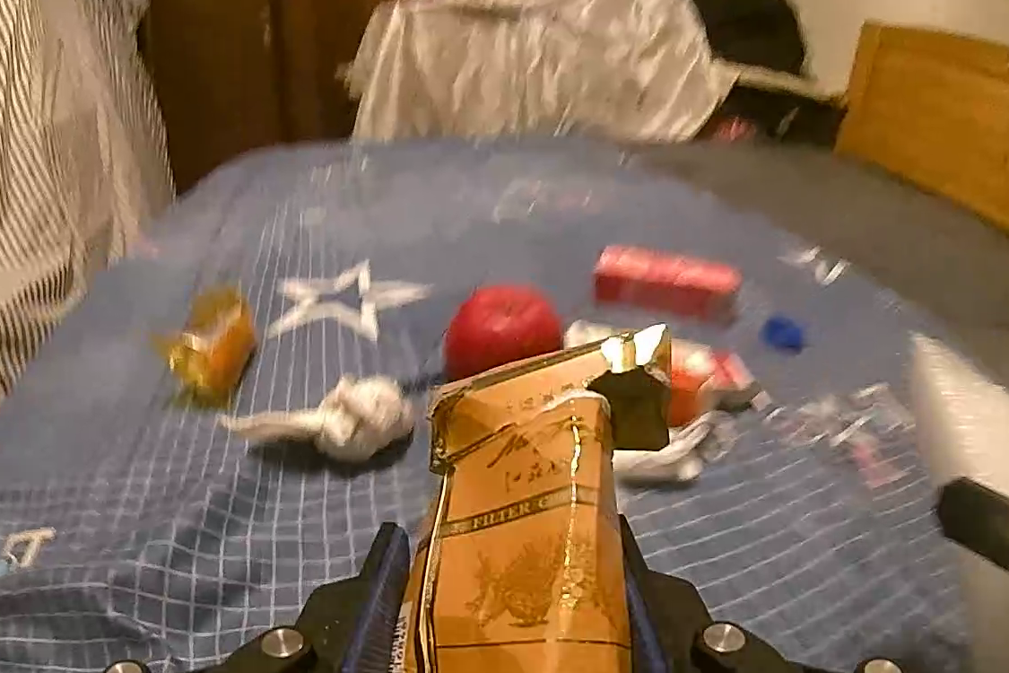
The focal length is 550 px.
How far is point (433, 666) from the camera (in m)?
0.076
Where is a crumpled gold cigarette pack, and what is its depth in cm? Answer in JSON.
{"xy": [526, 601], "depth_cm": 7.3}
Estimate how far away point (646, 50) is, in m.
1.388
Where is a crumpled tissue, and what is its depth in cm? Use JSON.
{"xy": [347, 423], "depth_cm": 26.5}
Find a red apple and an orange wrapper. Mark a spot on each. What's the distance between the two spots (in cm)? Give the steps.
Red apple: pixel (500, 328), depth ~ 31.9 cm
Orange wrapper: pixel (217, 342), depth ~ 32.1 cm
Difference across the image ~ 18.3 cm
Depth difference = 32.1 - 31.9 = 0.2 cm
Distance = sqrt(difference across the image**2 + depth difference**2) = sqrt(18.3**2 + 0.2**2) = 18.3 cm
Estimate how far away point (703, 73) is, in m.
1.330
